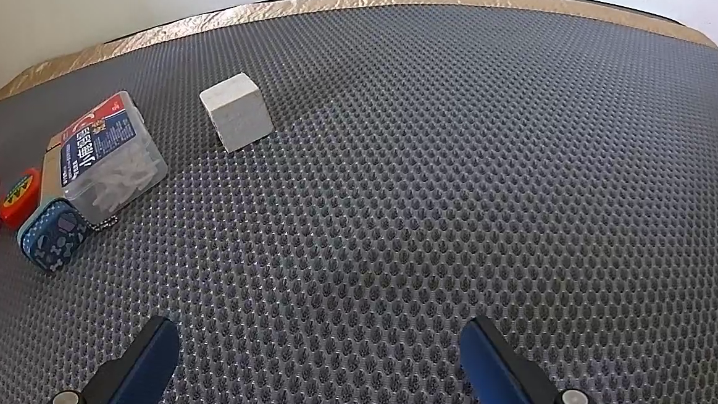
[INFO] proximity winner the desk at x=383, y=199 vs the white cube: the desk
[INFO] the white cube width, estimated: 3 cm
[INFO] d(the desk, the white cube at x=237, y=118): 10 cm
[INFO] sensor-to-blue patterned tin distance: 18 cm
